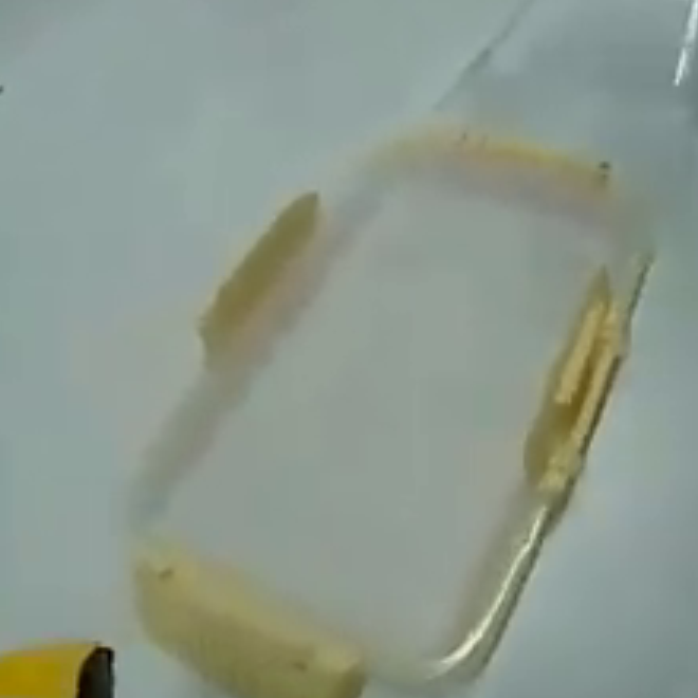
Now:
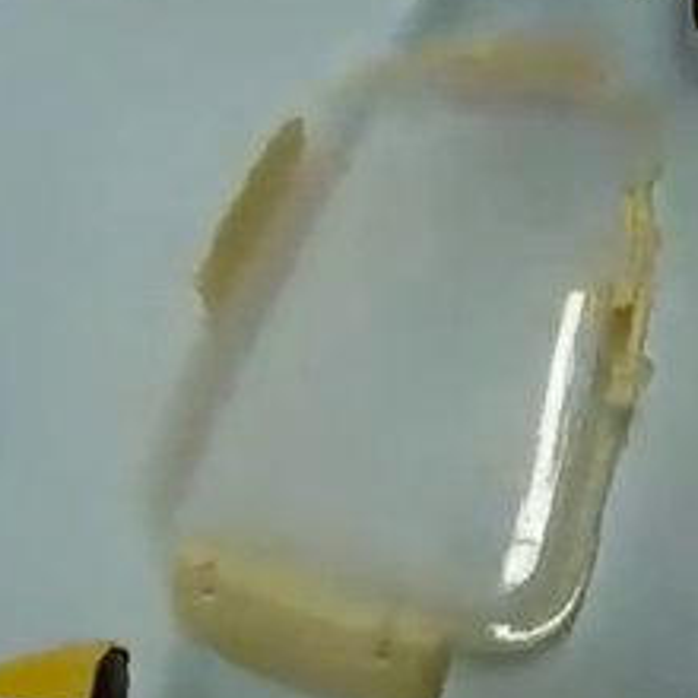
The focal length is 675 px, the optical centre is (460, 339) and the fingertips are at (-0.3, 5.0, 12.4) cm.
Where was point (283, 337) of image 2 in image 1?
[271, 387]
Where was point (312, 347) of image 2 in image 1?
[294, 399]
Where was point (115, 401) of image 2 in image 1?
[117, 421]
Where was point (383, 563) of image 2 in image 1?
[324, 592]
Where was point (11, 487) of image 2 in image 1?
[16, 484]
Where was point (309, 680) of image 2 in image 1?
[240, 684]
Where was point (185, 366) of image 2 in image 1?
[181, 399]
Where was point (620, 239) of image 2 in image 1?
[581, 340]
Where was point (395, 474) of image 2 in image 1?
[347, 518]
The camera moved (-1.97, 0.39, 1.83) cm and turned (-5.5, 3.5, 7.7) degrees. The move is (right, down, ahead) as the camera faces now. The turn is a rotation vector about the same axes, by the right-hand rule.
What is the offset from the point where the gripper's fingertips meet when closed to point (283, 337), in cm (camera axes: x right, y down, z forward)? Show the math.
In image 1: (271, 387)
Lens distortion: small
Corrected for the turn = (271, 387) rotated by (5.5, -3.5, -7.7) degrees = (231, 351)
Shift in x = 231 - 283 = -52 px
Pixels from centre = 231 - 460 = -229 px
Depth = (focal length × move right - pixels from centre × move ahead) / shift = (675 × (-1.97) - (-229) × 1.83) / (-52) = (-1329.75 - (-419.07)) / (-52) = -910.68 / (-52) = 17.5 cm
Right of the camera = (x - centre x) × depth / focal length = (283 - 460) × 17.5 / 675 = -4.6 cm
Down from the camera = (y - centre y) × depth / focal length = (337 - 339) × 17.5 / 675 = -0.1 cm
Offset = (right, down, depth) - fingertips = (-4.6, -0.1, 17.5) - (-0.3, 5.0, 12.4) = (-4.3, -5.1, 5.1) cm
Between the fingers? no
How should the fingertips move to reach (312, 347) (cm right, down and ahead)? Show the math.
In image 1: (294, 399)
Lens distortion: small
Corrected for the turn = (294, 399) rotated by (5.5, -3.5, -7.7) degrees = (256, 359)
Shift in x = 256 - 312 = -56 px
Pixels from centre = 256 - 460 = -204 px
Depth = (focal length × move right - pixels from centre × move ahead) / shift = (675 × (-1.97) - (-204) × 1.83) / (-56) = (-1329.75 - (-373.32)) / (-56) = -956.43 / (-56) = 17.1 cm
Right of the camera = (x - centre x) × depth / focal length = (312 - 460) × 17.1 / 675 = -3.7 cm
Down from the camera = (y - centre y) × depth / focal length = (347 - 339) × 17.1 / 675 = 0.2 cm
Offset = (right, down, depth) - fingertips = (-3.7, 0.2, 17.1) - (-0.3, 5.0, 12.4) = (-3.4, -4.8, 4.7) cm
Between the fingers? no
